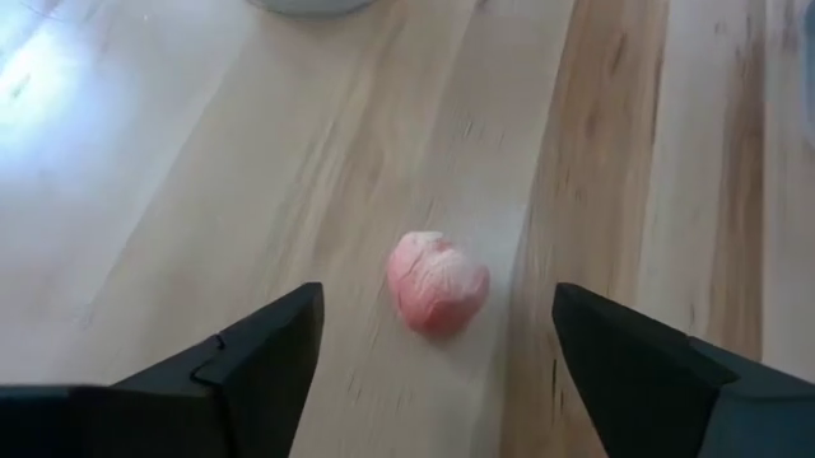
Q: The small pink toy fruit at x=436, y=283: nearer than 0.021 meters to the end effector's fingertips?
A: Yes.
